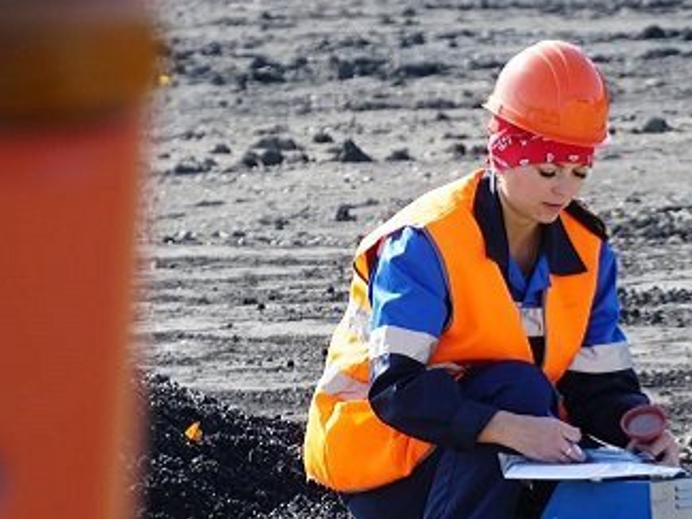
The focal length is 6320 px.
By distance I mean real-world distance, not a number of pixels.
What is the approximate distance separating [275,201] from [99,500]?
2299cm

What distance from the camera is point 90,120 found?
534cm

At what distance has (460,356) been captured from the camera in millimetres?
12610

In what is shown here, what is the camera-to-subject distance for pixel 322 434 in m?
13.0

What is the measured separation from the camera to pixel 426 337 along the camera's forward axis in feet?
40.4

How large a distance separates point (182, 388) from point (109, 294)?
13.8 meters

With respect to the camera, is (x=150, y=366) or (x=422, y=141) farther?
(x=422, y=141)

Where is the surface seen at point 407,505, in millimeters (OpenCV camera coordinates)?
(126, 503, 12930)

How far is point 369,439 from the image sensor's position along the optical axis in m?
12.8

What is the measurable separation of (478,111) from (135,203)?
1122 inches

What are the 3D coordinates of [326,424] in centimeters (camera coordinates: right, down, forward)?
(-4, 34, 1291)

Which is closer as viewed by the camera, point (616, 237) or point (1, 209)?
point (1, 209)

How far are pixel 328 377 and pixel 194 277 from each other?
41.7 feet

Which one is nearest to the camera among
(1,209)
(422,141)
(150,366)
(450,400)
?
(1,209)

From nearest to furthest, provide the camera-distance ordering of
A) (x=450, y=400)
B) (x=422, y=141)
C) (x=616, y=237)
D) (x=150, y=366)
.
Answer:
(x=450, y=400), (x=150, y=366), (x=616, y=237), (x=422, y=141)

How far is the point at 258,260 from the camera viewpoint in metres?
26.0

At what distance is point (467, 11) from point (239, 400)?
2245 centimetres

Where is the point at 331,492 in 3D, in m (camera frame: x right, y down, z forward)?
(-0.04, 0.62, 16.81)

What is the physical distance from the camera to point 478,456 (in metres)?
12.4

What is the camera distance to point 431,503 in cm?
1266

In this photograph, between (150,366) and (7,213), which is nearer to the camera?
(7,213)

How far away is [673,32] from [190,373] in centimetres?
1905

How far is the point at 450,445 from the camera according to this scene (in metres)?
12.4
